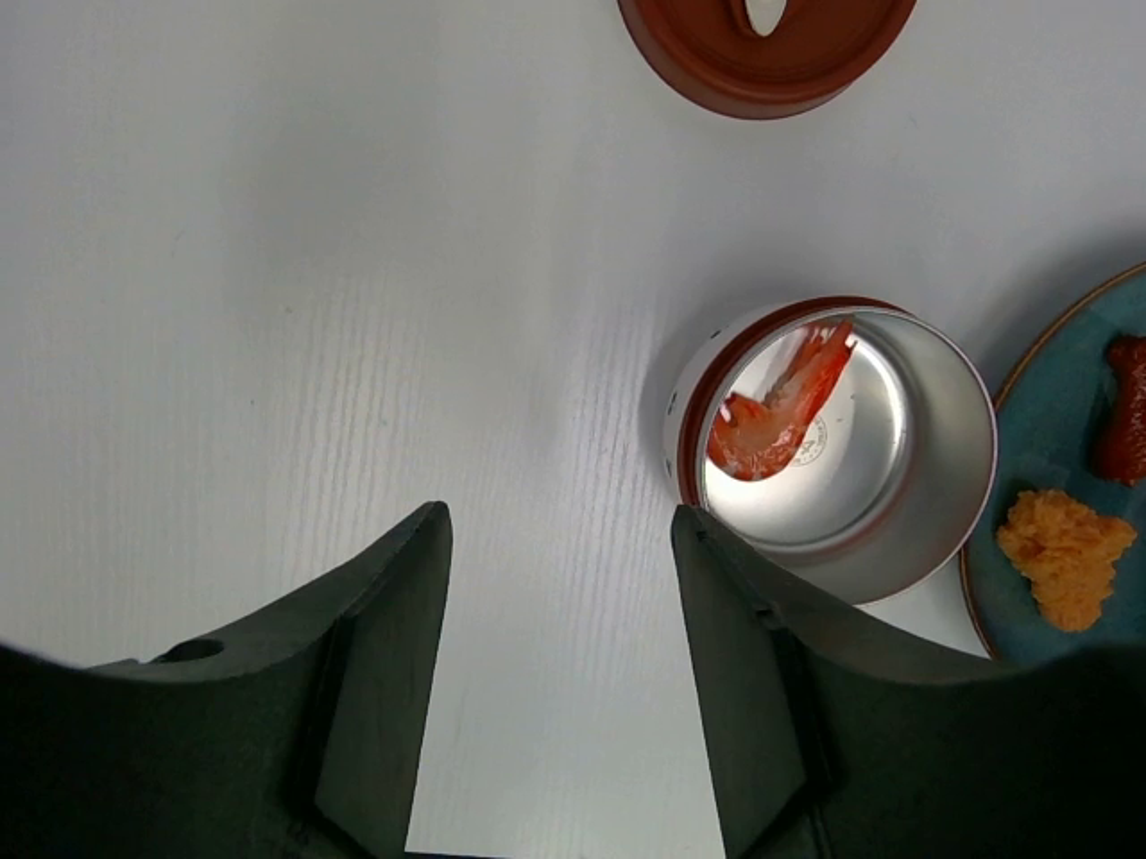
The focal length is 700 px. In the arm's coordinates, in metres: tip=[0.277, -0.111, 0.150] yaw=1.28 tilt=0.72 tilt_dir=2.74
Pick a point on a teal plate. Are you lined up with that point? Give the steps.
Teal plate: pixel (1051, 403)
Where the gripper would land, going straight down: (536, 430)
Error right in the picture ≈ 0.215 m
Error up in the picture ≈ 0.013 m
Picture right, in the arm's axes = (cos(yaw), sin(yaw)) = (cos(1.28), sin(1.28)) = (0.287, 0.958)
Picture up, in the arm's axes = (-sin(yaw), cos(yaw)) = (-0.958, 0.287)
Move = error right * picture right + error up * picture up = 0.215 * (0.287, 0.958) + 0.013 * (-0.958, 0.287) = (0.049, 0.210) m
New position = tip + move = (0.277, -0.111) + (0.049, 0.210) = (0.326, 0.099) m
Length of the move = sqrt(0.049^2 + 0.210^2) = 0.216 m
Lined up (within 0.02 m)? 0.216 >= 0.02, so no
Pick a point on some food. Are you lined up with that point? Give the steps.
Food: pixel (1060, 544)
Where the gripper would land, going straight down: (536, 430)
Error right in the picture ≈ 0.203 m
Error up in the picture ≈ -0.040 m
Picture right, in the arm's axes = (cos(yaw), sin(yaw)) = (cos(1.28), sin(1.28)) = (0.287, 0.958)
Picture up, in the arm's axes = (-sin(yaw), cos(yaw)) = (-0.958, 0.287)
Move = error right * picture right + error up * picture up = 0.203 * (0.287, 0.958) + (-0.040) * (-0.958, 0.287) = (0.097, 0.183) m
New position = tip + move = (0.277, -0.111) + (0.097, 0.183) = (0.374, 0.072) m
Length of the move = sqrt(0.097^2 + 0.183^2) = 0.207 m
Lined up (within 0.02 m)? 0.207 >= 0.02, so no
